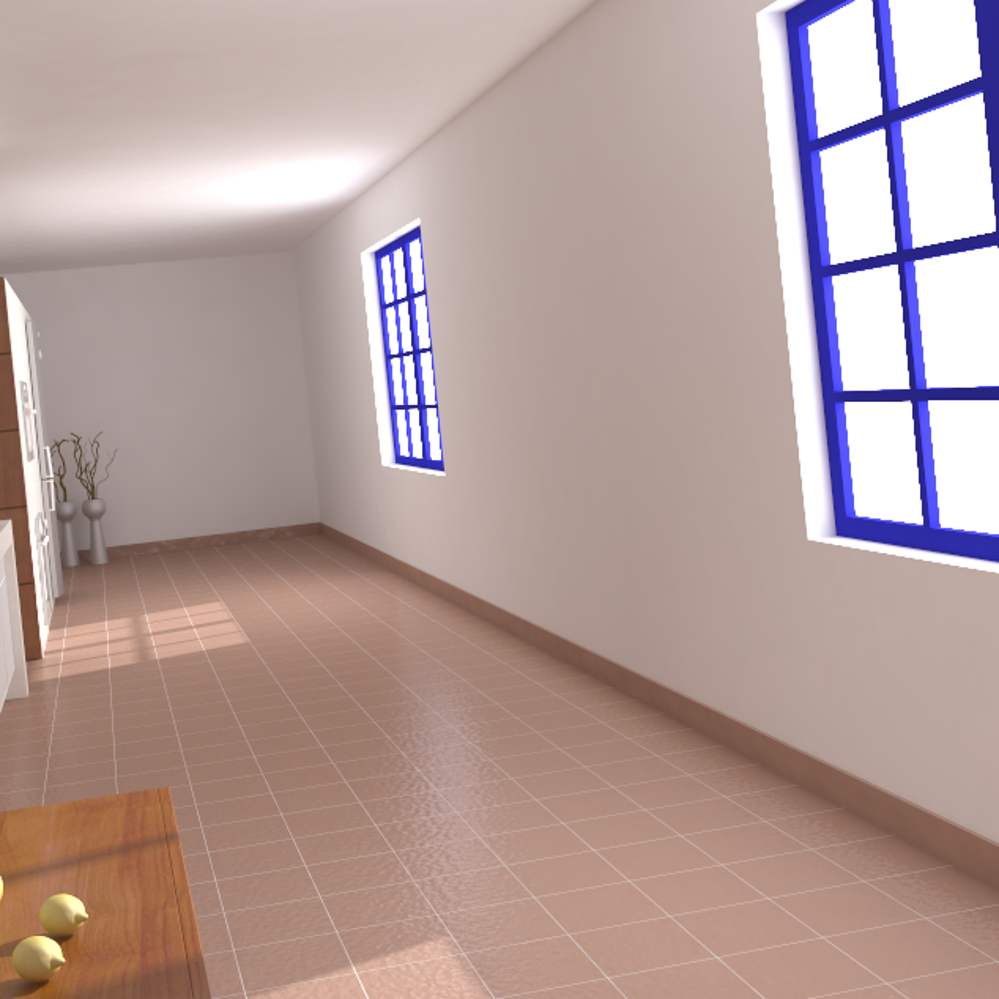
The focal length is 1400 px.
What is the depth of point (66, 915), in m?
1.336
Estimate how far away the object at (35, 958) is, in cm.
125.1
